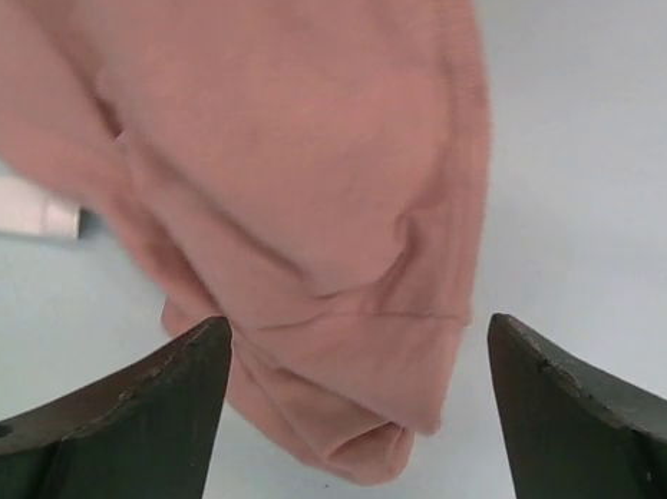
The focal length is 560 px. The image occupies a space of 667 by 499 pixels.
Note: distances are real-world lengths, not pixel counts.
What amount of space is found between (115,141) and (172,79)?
0.050 meters

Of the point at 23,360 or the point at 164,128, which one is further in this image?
the point at 23,360

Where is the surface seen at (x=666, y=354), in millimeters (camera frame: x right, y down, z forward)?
(139, 44, 224)

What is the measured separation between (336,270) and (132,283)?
14.0cm

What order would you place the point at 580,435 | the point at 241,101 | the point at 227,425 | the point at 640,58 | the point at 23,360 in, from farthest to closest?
1. the point at 23,360
2. the point at 227,425
3. the point at 640,58
4. the point at 241,101
5. the point at 580,435

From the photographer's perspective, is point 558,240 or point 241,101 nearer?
point 241,101

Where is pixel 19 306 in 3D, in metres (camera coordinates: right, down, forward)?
(-0.174, 0.032, 0.319)

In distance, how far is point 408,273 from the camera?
0.213 m

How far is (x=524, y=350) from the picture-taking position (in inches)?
4.53

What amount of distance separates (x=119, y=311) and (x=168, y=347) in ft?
0.639

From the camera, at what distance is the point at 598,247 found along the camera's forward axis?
0.763ft

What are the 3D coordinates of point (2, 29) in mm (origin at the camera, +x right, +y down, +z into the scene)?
(-140, -93, 246)

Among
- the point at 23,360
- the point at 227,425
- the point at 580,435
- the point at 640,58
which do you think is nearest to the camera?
the point at 580,435

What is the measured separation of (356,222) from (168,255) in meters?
0.077

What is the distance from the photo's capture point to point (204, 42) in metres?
0.198

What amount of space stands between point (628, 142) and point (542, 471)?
177 mm

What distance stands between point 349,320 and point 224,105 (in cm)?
9.1

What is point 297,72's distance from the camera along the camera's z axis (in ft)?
0.661

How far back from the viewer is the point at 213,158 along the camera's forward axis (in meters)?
0.199

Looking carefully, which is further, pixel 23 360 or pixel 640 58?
pixel 23 360

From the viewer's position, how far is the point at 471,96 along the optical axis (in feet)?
0.689

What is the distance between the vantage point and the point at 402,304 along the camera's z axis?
21.4 centimetres

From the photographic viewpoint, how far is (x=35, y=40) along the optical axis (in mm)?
242
